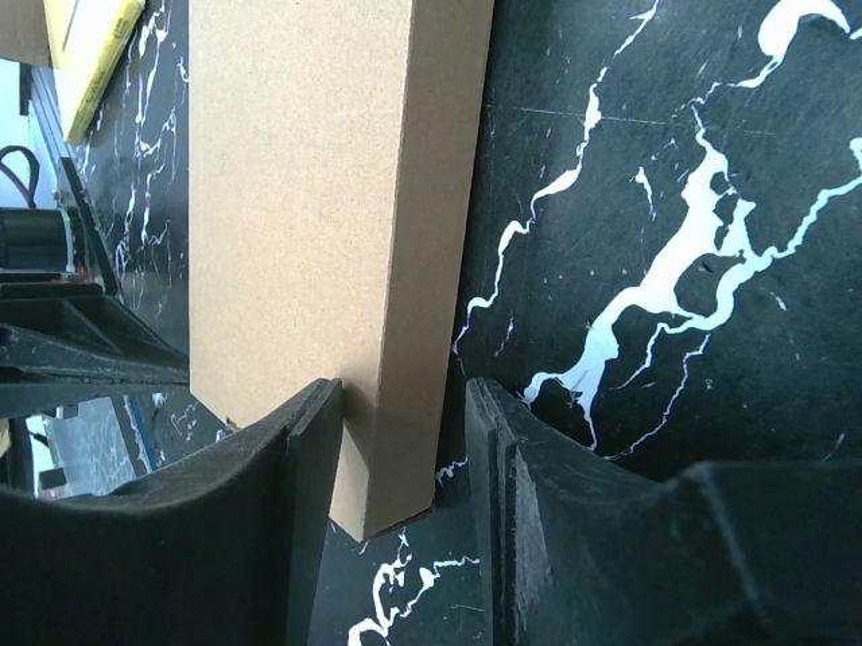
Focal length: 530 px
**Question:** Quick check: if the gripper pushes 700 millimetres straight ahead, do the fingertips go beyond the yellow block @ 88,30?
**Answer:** yes

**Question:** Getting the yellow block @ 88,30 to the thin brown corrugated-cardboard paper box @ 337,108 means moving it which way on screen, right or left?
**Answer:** right

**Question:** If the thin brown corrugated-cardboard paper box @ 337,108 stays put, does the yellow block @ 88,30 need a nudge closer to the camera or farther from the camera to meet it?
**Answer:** closer

